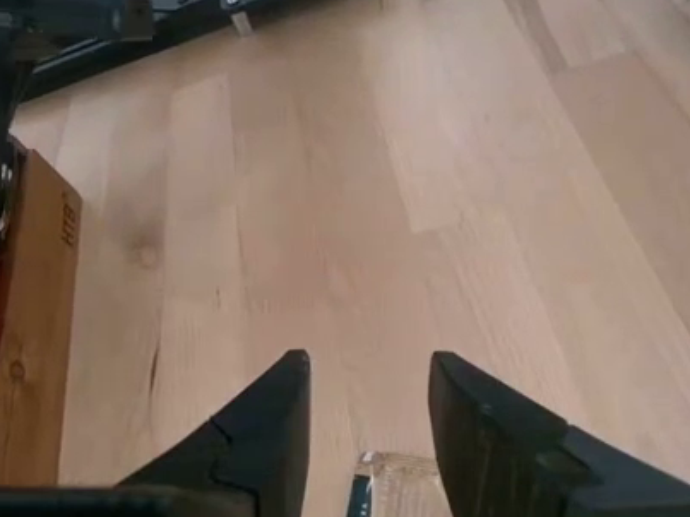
can u tell if the wooden tray located at column 14, row 444 is left or right of gripper
Format: JSON -> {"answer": "left"}
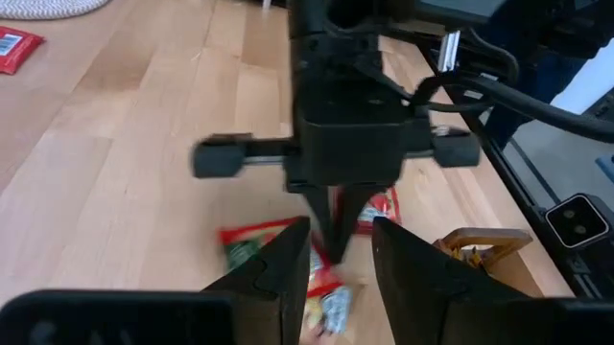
can u tell if the red sachet located at column 20, row 42 is left or right of gripper
Format: JSON -> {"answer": "left"}
